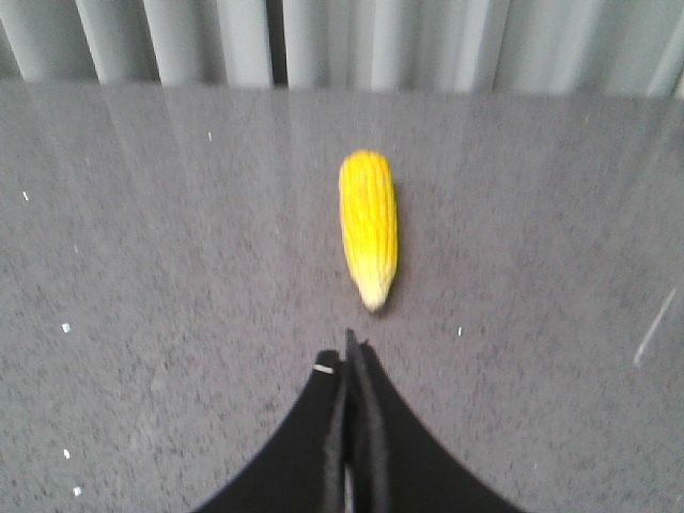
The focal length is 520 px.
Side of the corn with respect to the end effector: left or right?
With the gripper as reference, the corn sits to the right.

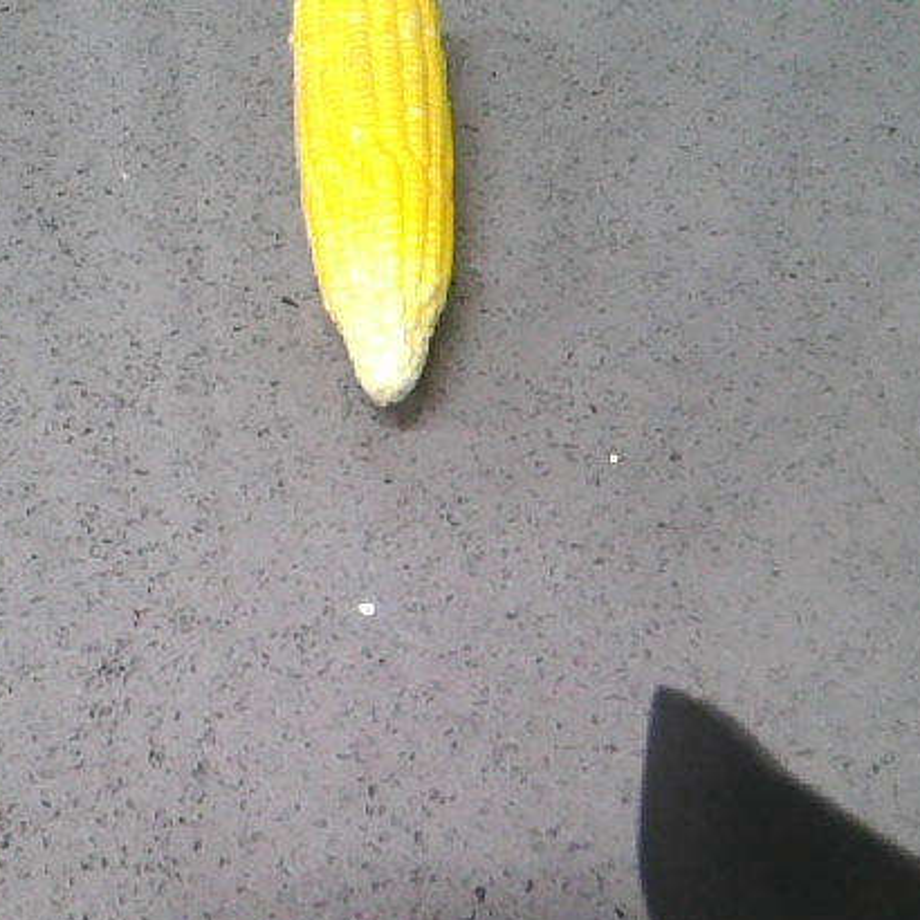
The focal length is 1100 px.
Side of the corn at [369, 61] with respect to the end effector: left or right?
With the gripper as reference, the corn sits to the right.

